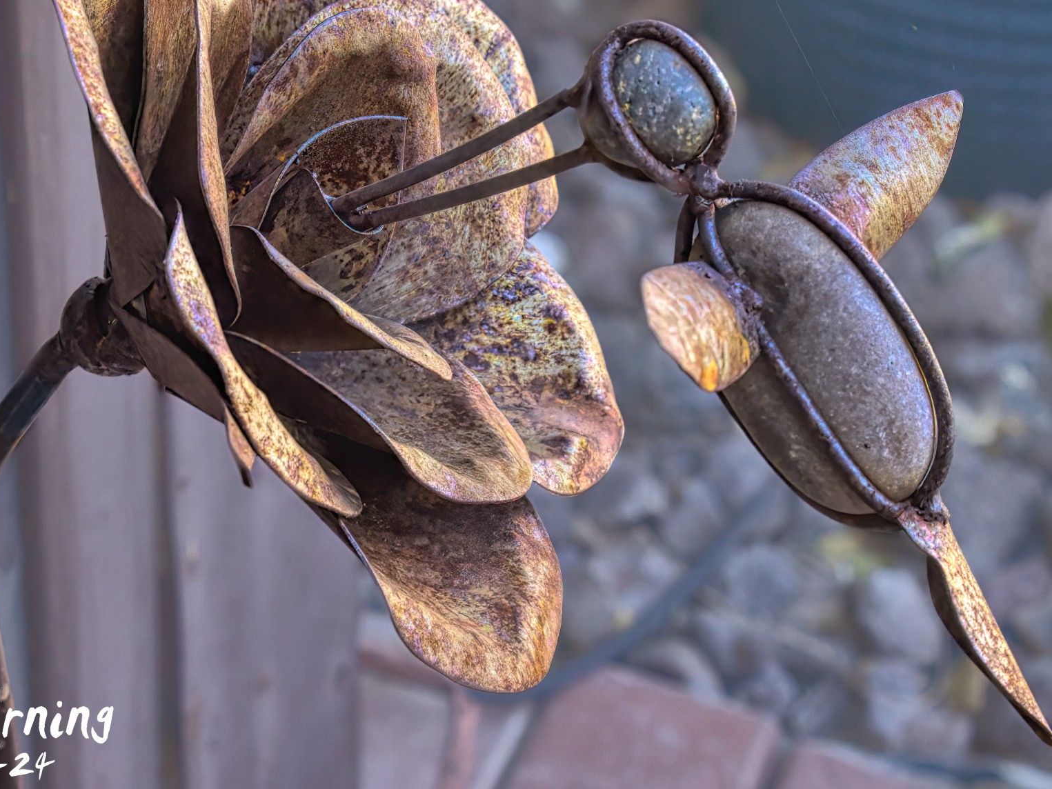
What's the length of the vector from the spot at pixel (806, 418) to the tan oval stone at (826, 361)?
0.011 m
From where this photo was taken, how far away is the spot at pixel (416, 285)?
0.450 m
please estimate depth for the metal flower sculpture at (310, 272)
0.446 m
farther from camera: the spot at pixel (14, 339) or the tan oval stone?
the spot at pixel (14, 339)
How far does the spot at pixel (806, 418) lie from the point of view of this shot?
0.366 m
Not the pixel distance, the real one: how far is the metal flower sculpture at (310, 272) from the spot at pixel (416, 285)?
0.023 m
In this photo, does the spot at pixel (37, 530) lie less than 1.4 m from the point the shot was taken from?
yes
Between the spot at pixel (37, 530) and the spot at pixel (14, 339), how far is it?
0.067 m
